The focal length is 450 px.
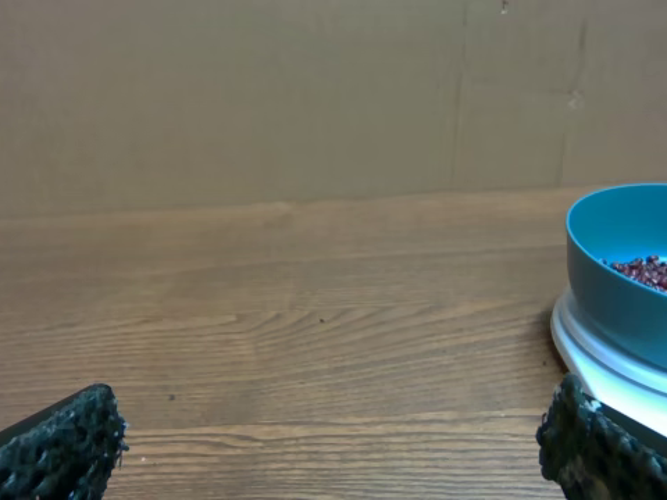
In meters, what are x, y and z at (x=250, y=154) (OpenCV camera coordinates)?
(-0.109, -0.126, 0.599)

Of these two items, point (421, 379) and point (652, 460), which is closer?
point (652, 460)

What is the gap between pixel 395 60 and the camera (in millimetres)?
541

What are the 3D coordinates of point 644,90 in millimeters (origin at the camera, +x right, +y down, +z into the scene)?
(394, -202, 559)

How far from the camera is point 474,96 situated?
56.2 centimetres

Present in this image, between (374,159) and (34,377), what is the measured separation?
1.442 ft

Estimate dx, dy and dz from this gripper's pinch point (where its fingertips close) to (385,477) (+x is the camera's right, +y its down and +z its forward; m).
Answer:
(0.030, 0.099, 0.167)

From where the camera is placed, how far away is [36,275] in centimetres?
49.5

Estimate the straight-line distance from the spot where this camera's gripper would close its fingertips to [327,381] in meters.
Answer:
0.245

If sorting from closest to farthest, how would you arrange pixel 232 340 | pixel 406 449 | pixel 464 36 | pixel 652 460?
pixel 652 460 < pixel 406 449 < pixel 232 340 < pixel 464 36

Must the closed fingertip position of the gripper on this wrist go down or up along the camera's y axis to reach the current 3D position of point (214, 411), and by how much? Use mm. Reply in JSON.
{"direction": "down", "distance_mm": 79}

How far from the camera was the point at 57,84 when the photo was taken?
0.558m

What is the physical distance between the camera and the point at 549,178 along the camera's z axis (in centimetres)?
61.4

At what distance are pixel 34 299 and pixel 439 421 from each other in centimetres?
41.0

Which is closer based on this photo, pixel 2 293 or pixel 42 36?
pixel 2 293

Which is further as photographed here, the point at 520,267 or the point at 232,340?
the point at 520,267

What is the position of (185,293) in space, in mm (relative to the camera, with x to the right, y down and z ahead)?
(-145, 43, 445)

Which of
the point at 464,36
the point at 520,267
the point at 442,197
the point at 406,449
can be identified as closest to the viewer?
the point at 406,449

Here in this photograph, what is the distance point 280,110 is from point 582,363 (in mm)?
441

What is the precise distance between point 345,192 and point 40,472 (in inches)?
22.30

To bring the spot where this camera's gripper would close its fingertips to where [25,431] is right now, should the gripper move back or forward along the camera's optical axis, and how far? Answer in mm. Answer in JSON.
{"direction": "back", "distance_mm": 23}

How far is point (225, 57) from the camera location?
54.1 cm

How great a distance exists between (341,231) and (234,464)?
0.312m

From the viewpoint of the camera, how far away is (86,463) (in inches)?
3.35

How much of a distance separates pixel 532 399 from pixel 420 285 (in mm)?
155

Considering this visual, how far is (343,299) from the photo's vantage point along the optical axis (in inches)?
16.51

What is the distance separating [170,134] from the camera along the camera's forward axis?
587mm
